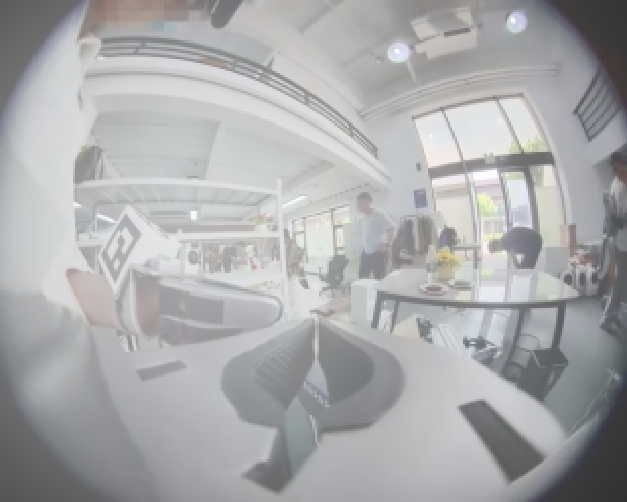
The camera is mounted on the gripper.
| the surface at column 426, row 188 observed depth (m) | 2.99 |
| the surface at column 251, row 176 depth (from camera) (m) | 2.98 |
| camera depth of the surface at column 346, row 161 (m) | 2.29 |
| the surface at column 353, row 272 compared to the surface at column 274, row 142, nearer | surface at column 274, row 142 |
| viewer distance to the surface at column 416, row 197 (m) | 3.18 |
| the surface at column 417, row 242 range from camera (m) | 2.88 |
